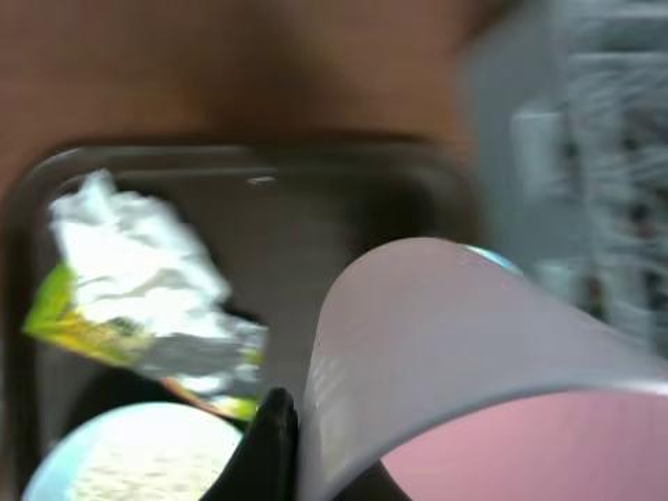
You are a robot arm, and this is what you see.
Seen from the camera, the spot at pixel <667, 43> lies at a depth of 34 centimeters.
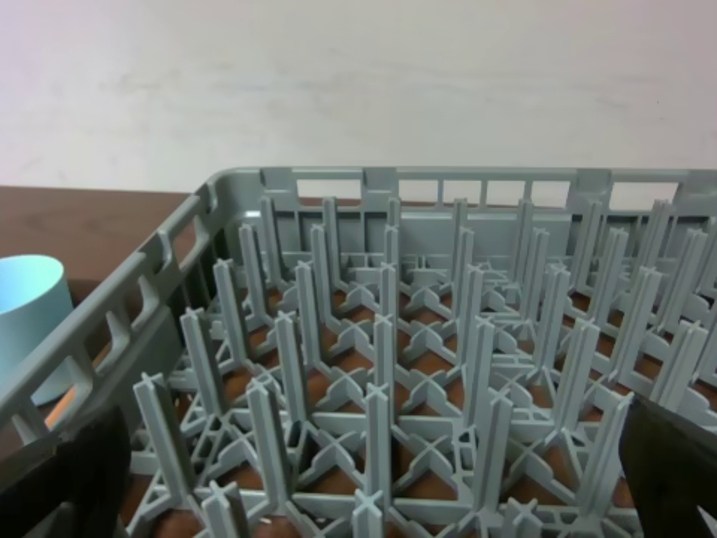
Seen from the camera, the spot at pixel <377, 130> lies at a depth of 58 centimeters.
